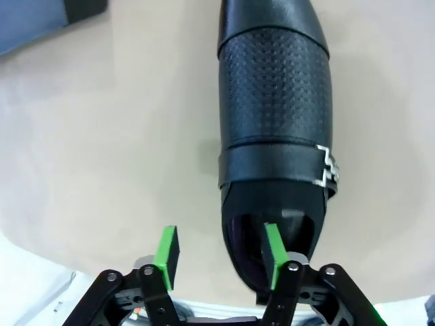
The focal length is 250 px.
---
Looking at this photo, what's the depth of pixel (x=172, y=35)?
7.6 inches, roughly.
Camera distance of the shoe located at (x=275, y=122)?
Around 5.5 inches.
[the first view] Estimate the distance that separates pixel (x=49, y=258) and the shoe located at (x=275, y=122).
Looks like 20.7 inches.
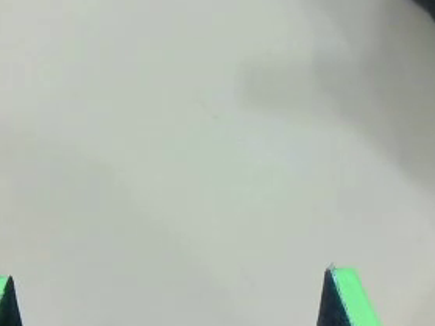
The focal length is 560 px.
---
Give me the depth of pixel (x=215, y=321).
Around 15.5 inches.
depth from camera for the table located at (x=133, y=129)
Depth: 14.9 inches.
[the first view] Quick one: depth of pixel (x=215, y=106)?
Estimated at 8.5 inches.
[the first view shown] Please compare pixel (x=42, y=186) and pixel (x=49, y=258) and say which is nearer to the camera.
Pixel (x=42, y=186) is closer to the camera.
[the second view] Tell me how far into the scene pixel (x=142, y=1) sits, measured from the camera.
About 14.2 inches.
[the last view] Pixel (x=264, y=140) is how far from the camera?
I'd say 14.2 inches.
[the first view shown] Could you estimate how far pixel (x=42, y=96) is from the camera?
That's 9.7 inches.
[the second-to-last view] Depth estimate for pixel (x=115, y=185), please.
Somewhere near 11.0 inches.
